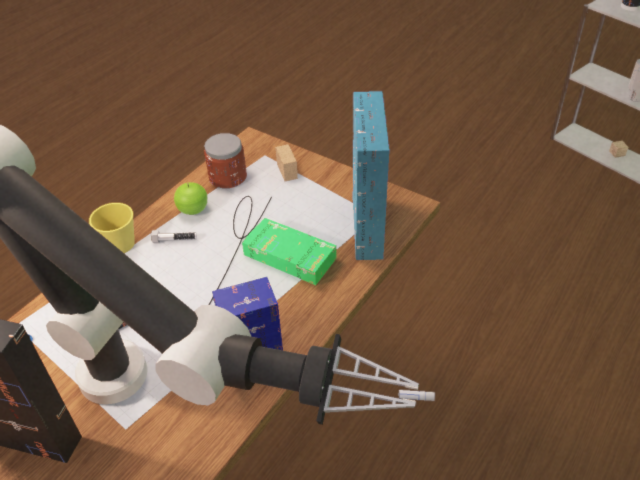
Check whether the bolt @ column 171, row 236 lies at a greater depth than point column 68, row 196. -> no
Check whether the cup @ column 113, row 221 lies at a greater depth than point column 3, row 96. -> no
Check whether the box @ column 286, row 163 lies at a greater depth than point column 276, row 379. -> yes
